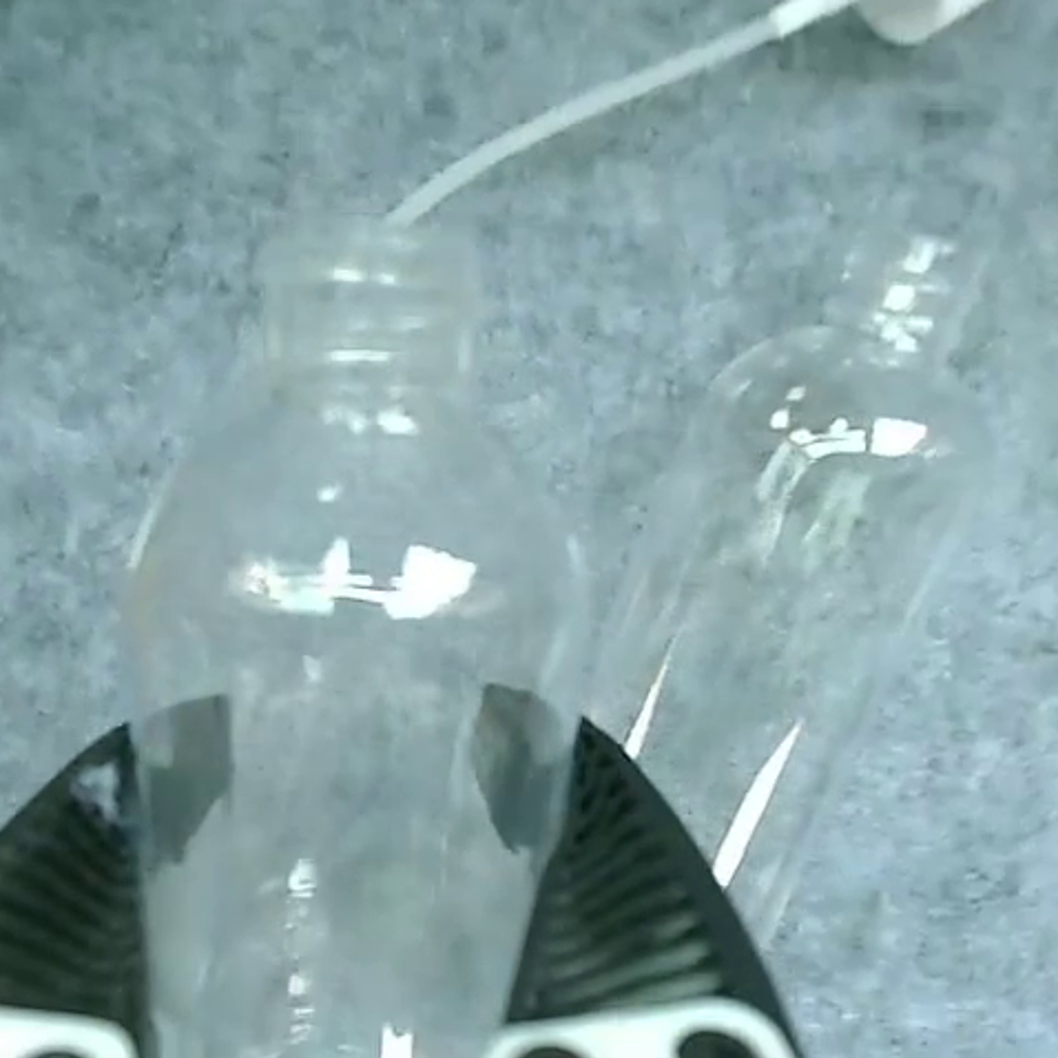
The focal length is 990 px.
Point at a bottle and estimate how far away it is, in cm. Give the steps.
Position in the image: (815, 499)
Opposite edges: (655, 496), (912, 616)
Apparent size = sqrt((912 - 655)^2 + (616 - 496)^2) = 284 px
Real size: about 5.2 cm
Distance from the camera = focal length * real size / apparent size = 990 * 5.2 / 284 = 18.1 cm
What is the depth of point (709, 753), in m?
0.18
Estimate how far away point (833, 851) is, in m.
0.19
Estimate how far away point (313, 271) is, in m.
0.16
